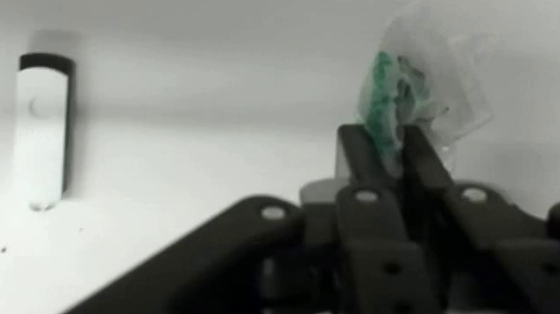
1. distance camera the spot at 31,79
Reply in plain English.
The spot at 31,79 has a depth from the camera of 22.8 cm.
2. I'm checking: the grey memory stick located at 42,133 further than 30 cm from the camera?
no
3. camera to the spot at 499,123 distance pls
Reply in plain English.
In this image, the depth of the spot at 499,123 is roughly 26.3 cm.
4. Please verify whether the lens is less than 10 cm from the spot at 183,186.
no
